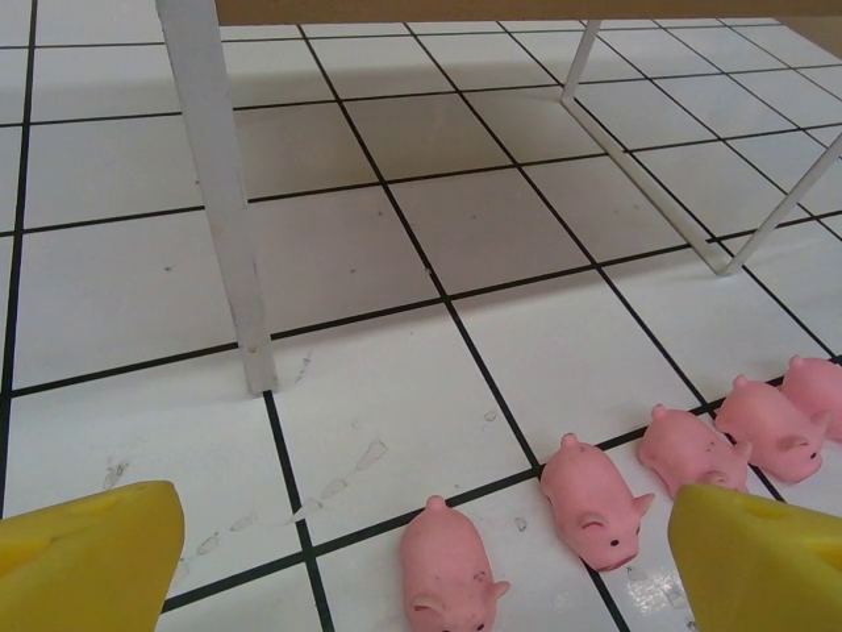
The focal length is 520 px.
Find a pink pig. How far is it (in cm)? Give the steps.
Pixel: (597, 512)
Edges: (562, 540), (619, 473)
Apparent size = √((619 − 562)² + (540 − 473)²) = 88 px
True size ≈ 3.4 cm
Depth = focal length × true size ÷ apparent size = 520 × 3.4 ÷ 88 = 20.1 cm
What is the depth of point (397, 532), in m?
0.20
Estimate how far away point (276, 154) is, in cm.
33.5
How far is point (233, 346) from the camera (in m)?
0.24
